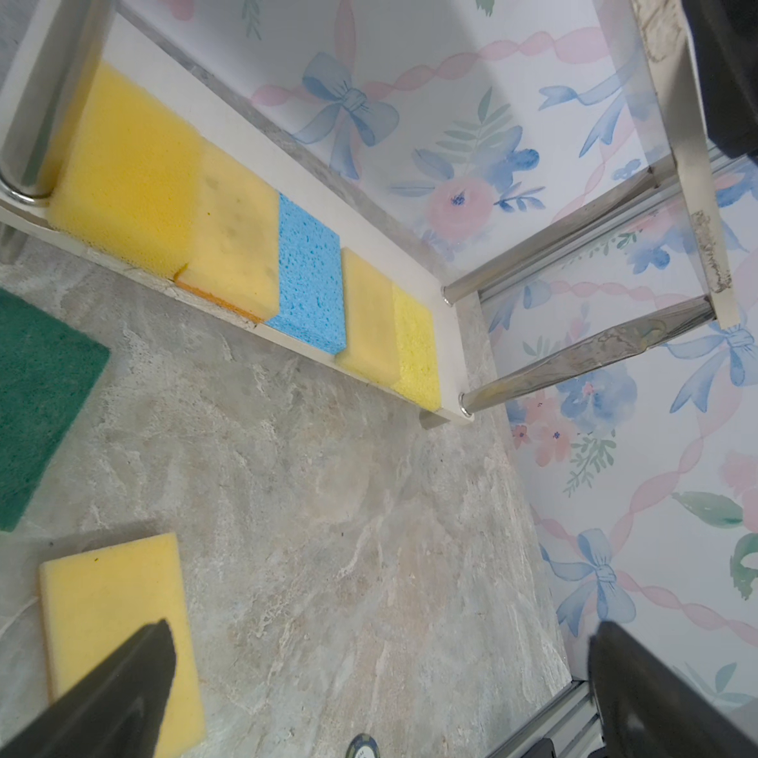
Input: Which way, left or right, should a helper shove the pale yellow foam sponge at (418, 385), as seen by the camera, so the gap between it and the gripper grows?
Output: right
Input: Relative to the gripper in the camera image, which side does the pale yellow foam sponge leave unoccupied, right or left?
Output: left
